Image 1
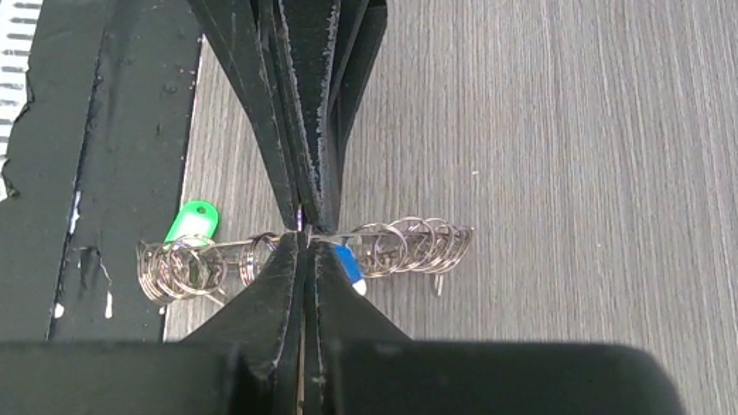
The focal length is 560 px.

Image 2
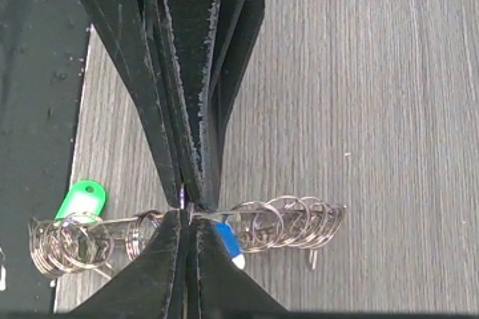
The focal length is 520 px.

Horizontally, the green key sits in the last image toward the left.
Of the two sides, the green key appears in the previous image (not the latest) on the left.
